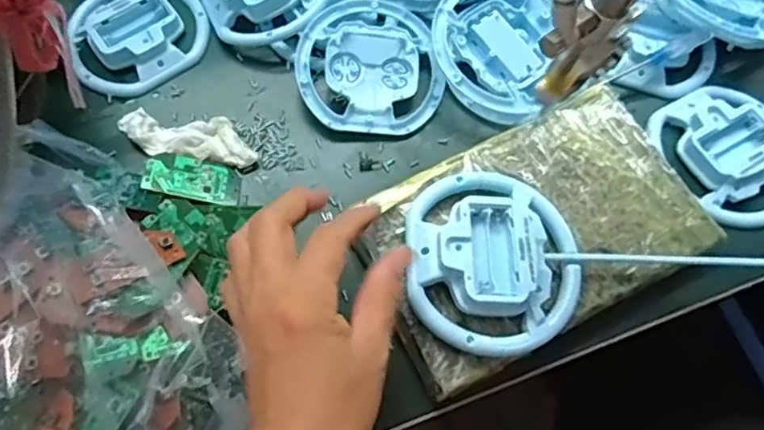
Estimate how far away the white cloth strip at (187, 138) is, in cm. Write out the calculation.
Opposite edges: (120, 131), (256, 152)
Real size: about 9.3 cm
Size in pixels = sqrt((256 - 120)^2 + (152 - 131)^2) = 138 px
Focal length: about 620 px
Distance from the camera = focal length * real size / size in pixels = 620 * 9.3 / 138 = 41.8 cm
